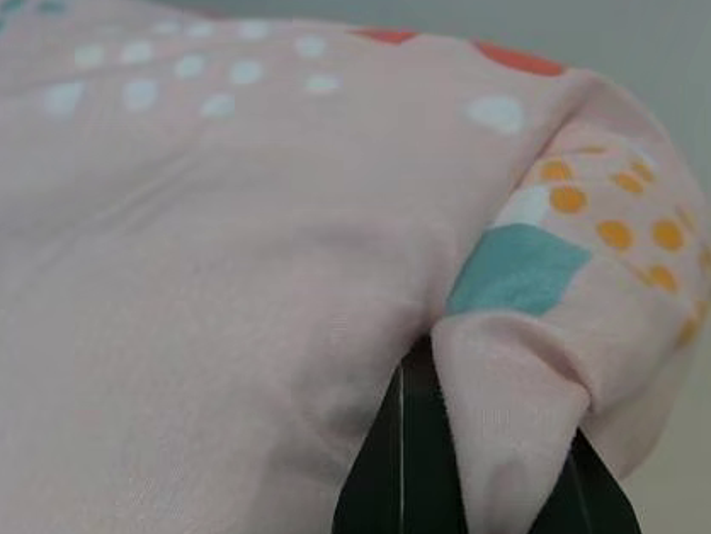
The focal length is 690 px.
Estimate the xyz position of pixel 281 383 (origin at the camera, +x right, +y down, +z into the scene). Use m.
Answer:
(-0.010, 0.016, 0.093)

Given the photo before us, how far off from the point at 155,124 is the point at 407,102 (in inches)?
1.86

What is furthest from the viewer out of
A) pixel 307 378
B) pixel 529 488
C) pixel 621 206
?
pixel 621 206

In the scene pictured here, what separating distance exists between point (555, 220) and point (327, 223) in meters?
0.037

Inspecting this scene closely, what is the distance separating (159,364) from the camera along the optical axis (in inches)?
3.84

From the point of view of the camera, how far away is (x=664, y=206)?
121 mm

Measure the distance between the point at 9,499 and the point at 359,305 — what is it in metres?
0.050

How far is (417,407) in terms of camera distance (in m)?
0.079

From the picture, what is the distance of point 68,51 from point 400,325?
93 mm

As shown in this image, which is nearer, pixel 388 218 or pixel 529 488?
pixel 529 488

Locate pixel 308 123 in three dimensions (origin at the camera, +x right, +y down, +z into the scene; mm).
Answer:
(-8, -26, 128)

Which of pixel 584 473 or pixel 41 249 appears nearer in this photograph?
pixel 584 473

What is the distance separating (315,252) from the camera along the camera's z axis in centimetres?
10.8

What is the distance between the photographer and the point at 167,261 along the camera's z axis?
109 millimetres

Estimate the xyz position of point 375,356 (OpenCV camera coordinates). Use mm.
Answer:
(3, 12, 96)

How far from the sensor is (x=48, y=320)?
10.5cm

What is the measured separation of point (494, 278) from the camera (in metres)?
0.101

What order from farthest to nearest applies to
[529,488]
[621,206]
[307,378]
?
[621,206] → [307,378] → [529,488]

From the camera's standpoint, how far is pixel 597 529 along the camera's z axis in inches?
2.59

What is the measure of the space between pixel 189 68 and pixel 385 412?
90mm

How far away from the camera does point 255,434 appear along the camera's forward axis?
90mm

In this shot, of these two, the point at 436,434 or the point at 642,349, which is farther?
the point at 642,349

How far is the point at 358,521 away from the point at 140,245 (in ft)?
0.205
